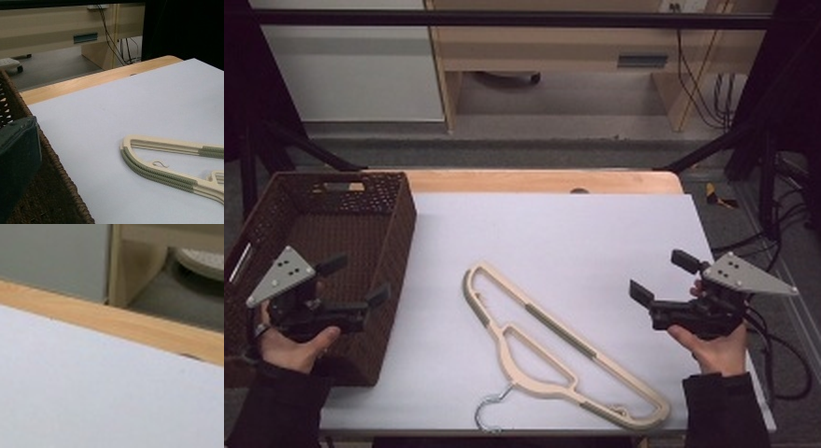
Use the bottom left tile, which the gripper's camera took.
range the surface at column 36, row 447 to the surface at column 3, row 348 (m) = 0.15
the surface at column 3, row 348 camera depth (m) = 0.46
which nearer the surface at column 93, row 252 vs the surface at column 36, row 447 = surface at column 36, row 447
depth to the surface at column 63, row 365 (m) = 0.44
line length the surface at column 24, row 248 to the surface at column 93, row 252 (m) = 0.28
